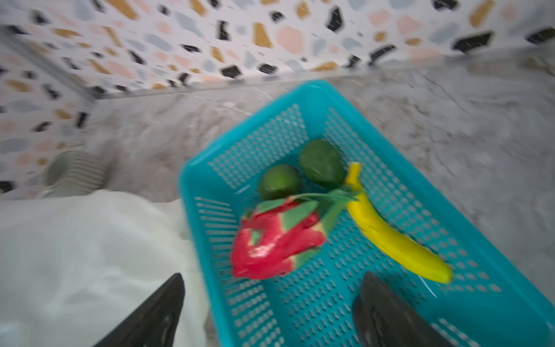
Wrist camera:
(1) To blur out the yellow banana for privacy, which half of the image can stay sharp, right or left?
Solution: Left
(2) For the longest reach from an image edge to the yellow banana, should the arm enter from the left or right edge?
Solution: Left
